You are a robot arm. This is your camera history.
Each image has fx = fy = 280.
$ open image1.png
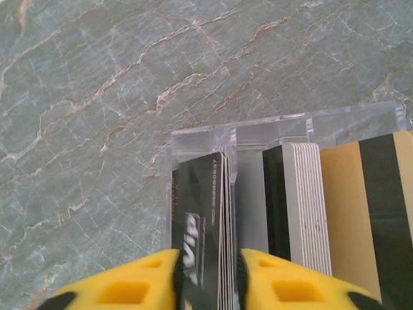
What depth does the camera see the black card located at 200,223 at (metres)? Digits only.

0.134

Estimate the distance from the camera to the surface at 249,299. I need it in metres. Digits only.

0.079

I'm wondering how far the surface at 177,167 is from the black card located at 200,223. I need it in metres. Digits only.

0.052

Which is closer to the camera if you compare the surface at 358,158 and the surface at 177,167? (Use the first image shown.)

surface at 358,158

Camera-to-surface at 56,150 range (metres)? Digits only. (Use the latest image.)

0.203

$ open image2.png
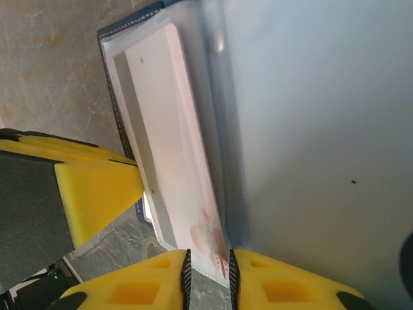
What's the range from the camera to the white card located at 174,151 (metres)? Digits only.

0.103

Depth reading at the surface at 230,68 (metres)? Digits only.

0.088

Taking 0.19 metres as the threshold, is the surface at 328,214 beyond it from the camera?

Nope

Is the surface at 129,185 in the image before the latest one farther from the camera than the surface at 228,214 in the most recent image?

Yep

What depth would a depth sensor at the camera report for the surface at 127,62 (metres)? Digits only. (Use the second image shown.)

0.111

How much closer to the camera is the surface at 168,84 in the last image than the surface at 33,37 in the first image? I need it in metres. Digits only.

0.137

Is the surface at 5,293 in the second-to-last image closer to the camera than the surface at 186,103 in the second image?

Nope

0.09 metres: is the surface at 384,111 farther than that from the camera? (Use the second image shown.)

Nope

